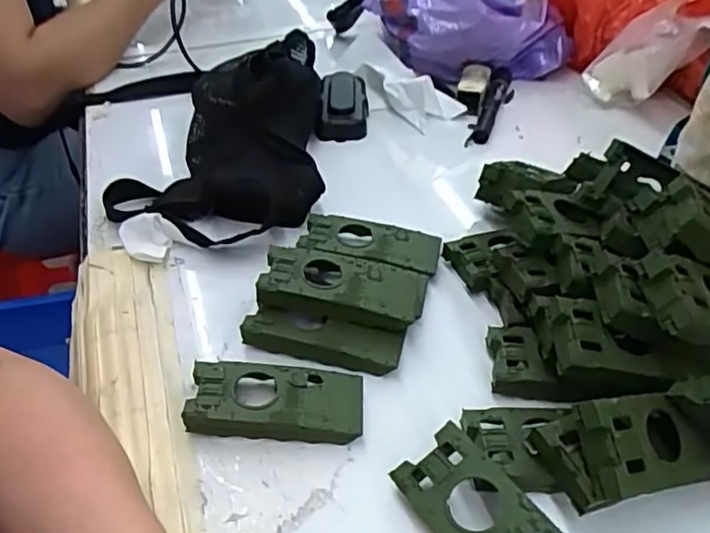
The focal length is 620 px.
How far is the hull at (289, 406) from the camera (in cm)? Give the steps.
Opposite edges: (185, 402), (363, 414)
Physical size: about 10.8 cm
Size in the image = sqrt((363 - 185)^2 + (414 - 402)^2) = 178 px
Distance = focal length * physical size / size in the image = 620 * 10.8 / 178 = 37.6 cm
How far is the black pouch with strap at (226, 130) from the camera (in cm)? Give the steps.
Opposite edges: (295, 29), (139, 215)
Physical size: about 22.6 cm
Size in the image = sqrt((295 - 139)^2 + (215 - 29)^2) = 243 px
Distance = focal length * physical size / size in the image = 620 * 22.6 / 243 = 57.7 cm
